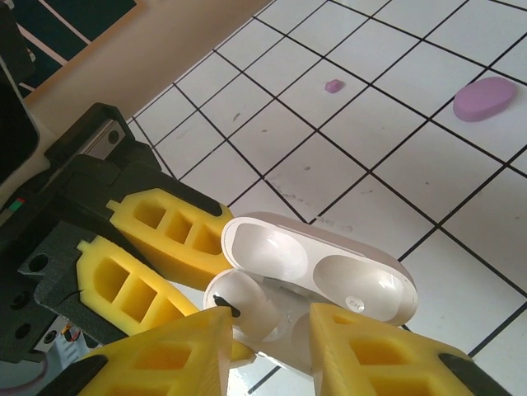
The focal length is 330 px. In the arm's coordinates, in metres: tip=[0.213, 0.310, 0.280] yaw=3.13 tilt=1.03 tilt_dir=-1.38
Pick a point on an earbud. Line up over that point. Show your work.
Earbud: at (239, 307)
Going straight down, the gripper lands at: (275, 324)
Offset right in the picture ≈ -0.008 m
Offset up in the picture ≈ 0.004 m
Picture right, in the arm's axes = (cos(yaw), sin(yaw)) = (cos(3.13), sin(3.13)) = (-1.000, 0.012)
Picture up, in the arm's axes = (-sin(yaw), cos(yaw)) = (-0.012, -1.000)
Move = offset right × picture right + offset up × picture up = -0.008 × (-1.000, 0.012) + 0.004 × (-0.012, -1.000) = (0.008, -0.004) m
Target = tip + move = (0.213, 0.310) + (0.008, -0.004) = (0.221, 0.306) m
Distance to move = √(0.008² + (-0.004)²) = 0.009 m
Lined up already (within 0.02 m)? 0.009 < 0.02, so yes
